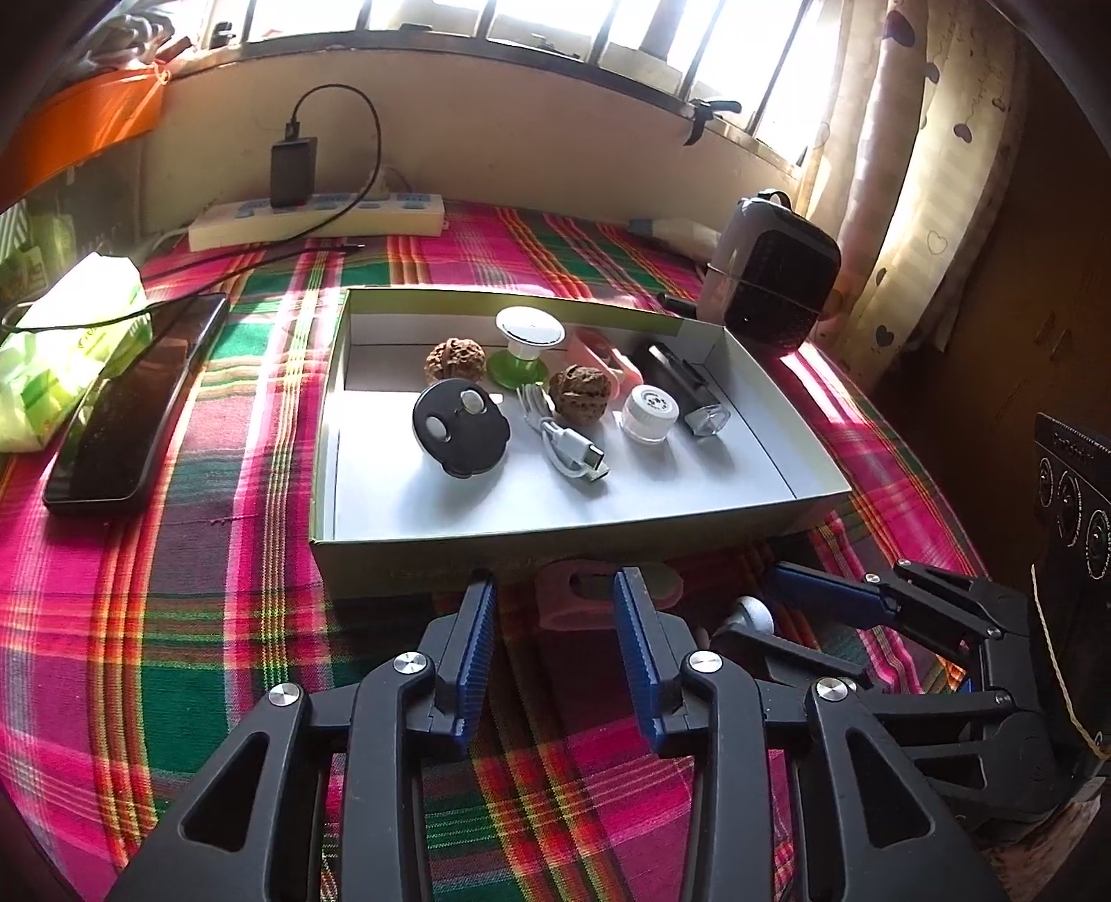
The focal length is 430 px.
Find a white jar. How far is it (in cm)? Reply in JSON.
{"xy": [650, 413], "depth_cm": 20.3}
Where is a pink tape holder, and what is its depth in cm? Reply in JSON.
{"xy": [591, 597], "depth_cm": 13.1}
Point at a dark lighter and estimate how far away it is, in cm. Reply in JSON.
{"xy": [685, 389], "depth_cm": 22.7}
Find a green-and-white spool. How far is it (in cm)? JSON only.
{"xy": [528, 341], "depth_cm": 19.2}
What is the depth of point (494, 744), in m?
0.11
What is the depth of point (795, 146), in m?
0.48
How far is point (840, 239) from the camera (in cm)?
39.1
